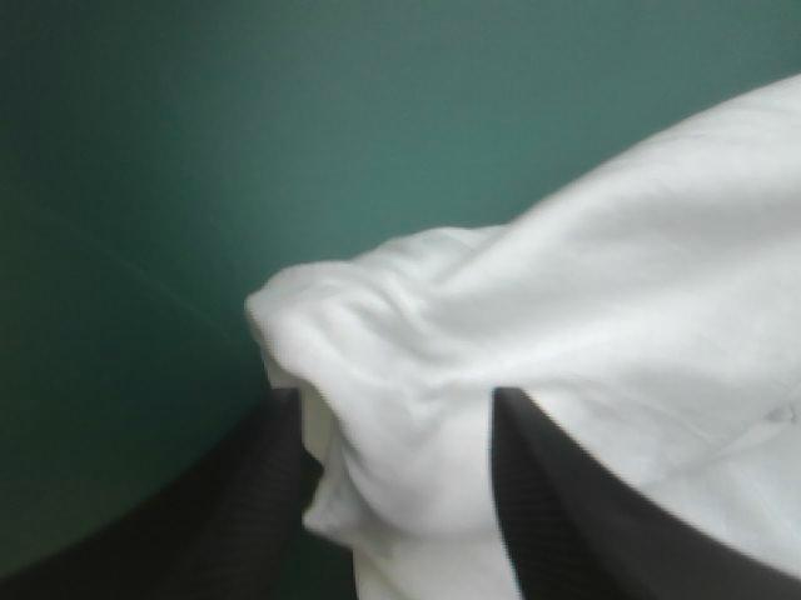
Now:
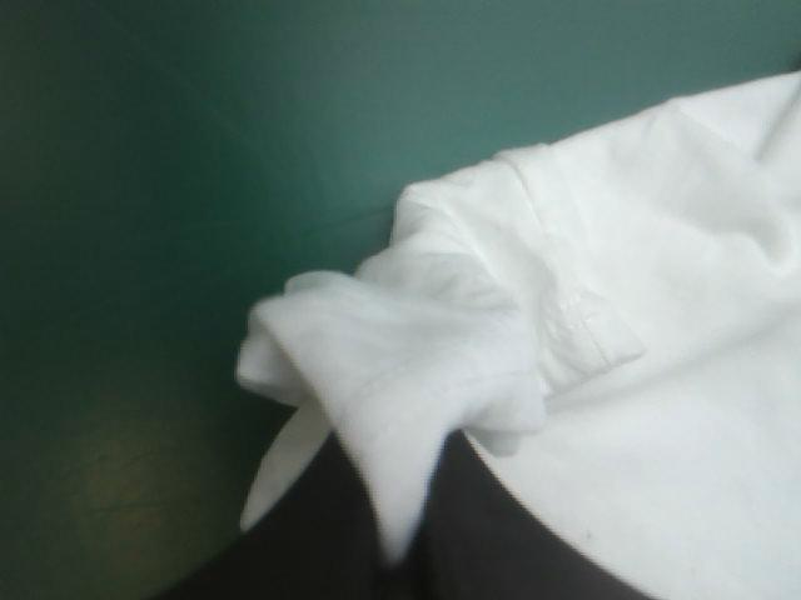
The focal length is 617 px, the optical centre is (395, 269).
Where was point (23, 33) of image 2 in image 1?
out of view
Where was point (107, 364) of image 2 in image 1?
[83, 532]
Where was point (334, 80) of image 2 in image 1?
[264, 242]
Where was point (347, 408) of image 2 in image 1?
moved
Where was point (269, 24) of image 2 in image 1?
[201, 202]
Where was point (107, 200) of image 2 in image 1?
[69, 378]
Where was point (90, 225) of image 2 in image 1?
[55, 404]
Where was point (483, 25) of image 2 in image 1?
[384, 180]
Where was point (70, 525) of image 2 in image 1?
out of view
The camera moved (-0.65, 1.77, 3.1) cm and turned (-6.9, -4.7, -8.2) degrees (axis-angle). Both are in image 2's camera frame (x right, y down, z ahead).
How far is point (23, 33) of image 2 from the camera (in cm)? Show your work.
Match in image 1: out of view, so can't triangulate
Estimated depth: about 19.7 cm
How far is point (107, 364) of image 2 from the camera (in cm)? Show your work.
Match in image 1: (83, 532)
Lens distortion: small
With the camera's turn undone = (83, 532) rotated by (6.9, 4.7, 8.2) degrees = (128, 401)
Disparity in y = 401 - 364 = 37 px
Pixels from centre = 401 - 269 = 132 px
Depth = (focal length * move down - pixels from centre * move ahead) / disparity = (617 * 1.77 - 132 * 3.1) / 37 = (1092.09 - 409.2) / 37 = 682.89 / 37 = 18.5 cm
